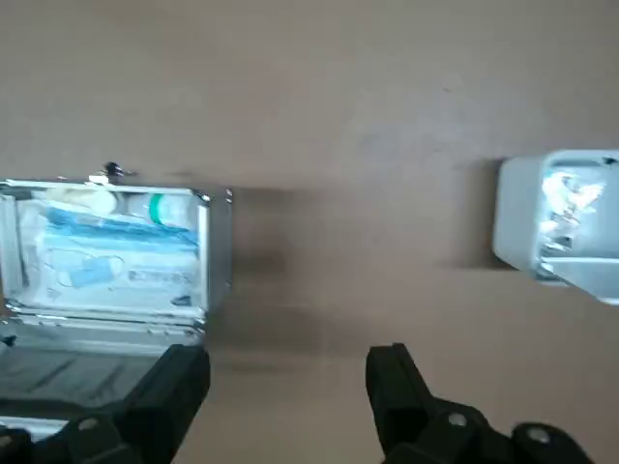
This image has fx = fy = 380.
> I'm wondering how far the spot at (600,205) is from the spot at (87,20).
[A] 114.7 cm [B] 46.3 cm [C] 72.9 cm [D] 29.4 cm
C
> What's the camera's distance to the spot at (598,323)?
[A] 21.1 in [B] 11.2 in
A
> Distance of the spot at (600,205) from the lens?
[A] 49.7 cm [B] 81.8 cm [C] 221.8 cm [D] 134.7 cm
A
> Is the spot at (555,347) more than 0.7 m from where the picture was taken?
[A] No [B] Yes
A
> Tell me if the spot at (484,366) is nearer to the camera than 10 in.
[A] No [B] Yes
A
